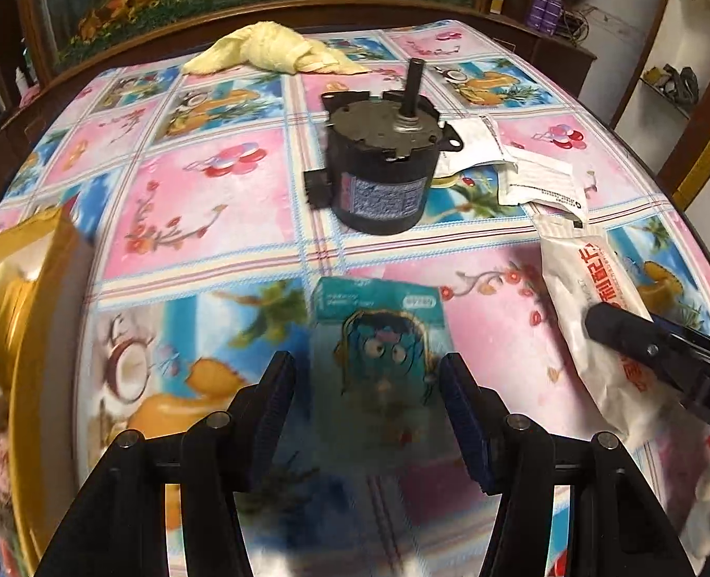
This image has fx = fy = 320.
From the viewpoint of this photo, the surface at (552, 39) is 82.9 centimetres away.
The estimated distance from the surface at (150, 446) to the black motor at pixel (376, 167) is 13.2 centimetres.
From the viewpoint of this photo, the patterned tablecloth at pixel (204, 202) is 18.3 centimetres away.
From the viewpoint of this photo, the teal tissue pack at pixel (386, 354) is 11.7 centimetres away.
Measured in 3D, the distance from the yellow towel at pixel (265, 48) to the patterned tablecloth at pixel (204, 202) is 22.7 centimetres.
